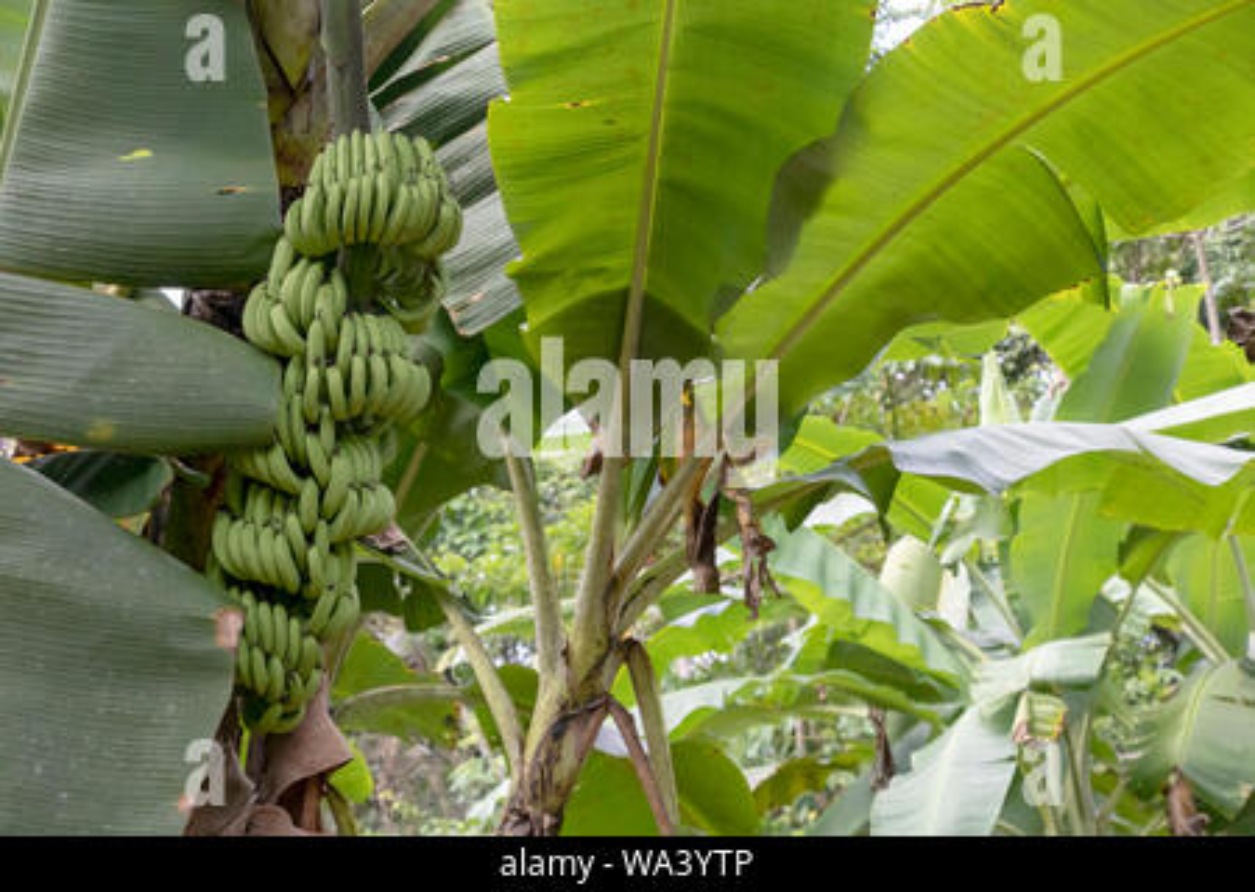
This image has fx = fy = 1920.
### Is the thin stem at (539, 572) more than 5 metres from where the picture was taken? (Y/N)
N.

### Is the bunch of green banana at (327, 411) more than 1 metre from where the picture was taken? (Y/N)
Y.

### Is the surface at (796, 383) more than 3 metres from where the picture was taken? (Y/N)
Y.

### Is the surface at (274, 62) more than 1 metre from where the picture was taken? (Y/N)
Y.

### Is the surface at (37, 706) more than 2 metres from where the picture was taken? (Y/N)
Y.

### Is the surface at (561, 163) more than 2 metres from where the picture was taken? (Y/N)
Y.

